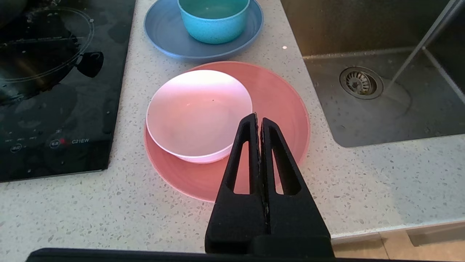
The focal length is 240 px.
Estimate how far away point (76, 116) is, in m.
0.340
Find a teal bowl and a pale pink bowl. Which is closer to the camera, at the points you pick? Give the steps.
Teal bowl: at (213, 30), depth ≈ 37.0 cm
Pale pink bowl: at (201, 103), depth ≈ 32.7 cm
Depths: 32.7 < 37.0
Closer to the camera: pale pink bowl
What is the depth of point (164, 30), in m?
0.413
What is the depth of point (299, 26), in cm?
61.6
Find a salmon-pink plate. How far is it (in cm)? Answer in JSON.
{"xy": [194, 178], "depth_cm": 28.2}
